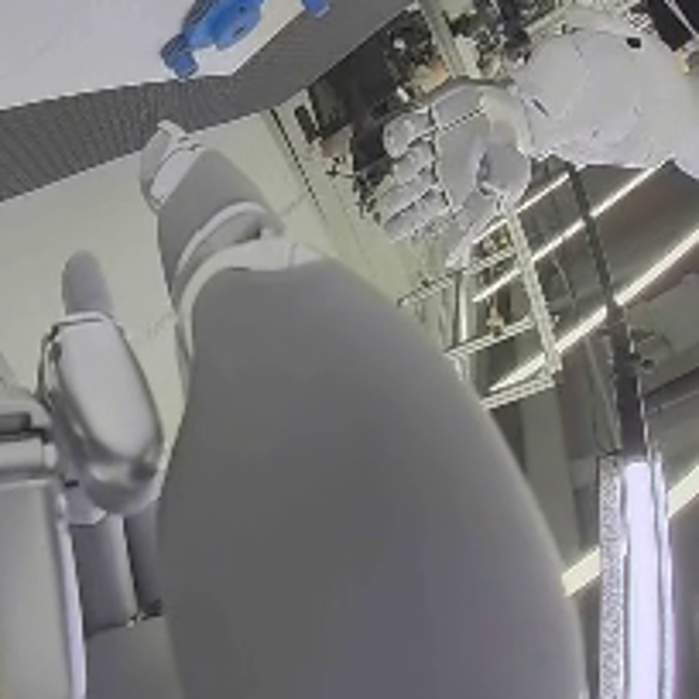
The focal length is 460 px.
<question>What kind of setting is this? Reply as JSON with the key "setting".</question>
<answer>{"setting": "indoor workspace or lab"}</answer>
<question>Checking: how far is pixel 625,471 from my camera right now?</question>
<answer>Around 0.724 meters.</answer>
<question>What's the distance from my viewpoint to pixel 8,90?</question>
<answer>Around 0.170 meters.</answer>
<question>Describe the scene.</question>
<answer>Large grey robot fingers fill the foreground, with a pale robotic hand at the upper right. A blue object sits on a white surface at the top edge. Behind them are a metal frame, cluttered equipment and bright strips of light.</answer>
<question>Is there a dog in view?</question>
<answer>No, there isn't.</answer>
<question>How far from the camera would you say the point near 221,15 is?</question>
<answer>Around 0.244 meters.</answer>
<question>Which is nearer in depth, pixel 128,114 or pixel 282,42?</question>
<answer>Pixel 128,114.</answer>
